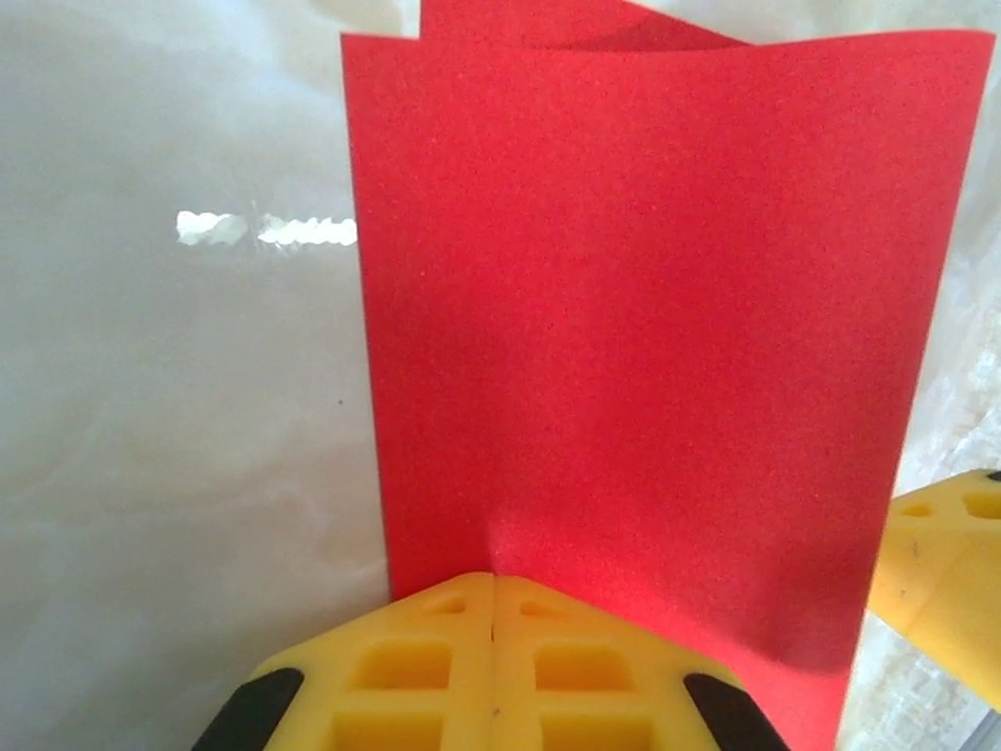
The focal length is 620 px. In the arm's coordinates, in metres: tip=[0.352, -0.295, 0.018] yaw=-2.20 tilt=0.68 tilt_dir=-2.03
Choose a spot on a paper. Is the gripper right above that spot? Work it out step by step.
Paper: at (642, 344)
Spot straight below the gripper: (488, 599)
Offset right in the image ≈ 0.025 m
Offset up in the image ≈ 0.038 m
Image right, in the arm's axes = (cos(yaw), sin(yaw)) = (cos(-2.20), sin(-2.20)) = (-0.589, -0.808)
Image up, in the arm's axes = (-sin(yaw), cos(yaw)) = (0.808, -0.589)
Move = offset right · image right + offset up · image up = 0.025 · (-0.589, -0.808) + 0.038 · (0.808, -0.589) = (0.016, -0.043) m
Goal = tip + move = (0.352, -0.295) + (0.016, -0.043) = (0.368, -0.338) m
Distance to move = √(0.016² + (-0.043)²) = 0.046 m
Lined up (within 0.02 m)? 0.046 ≥ 0.02, so no
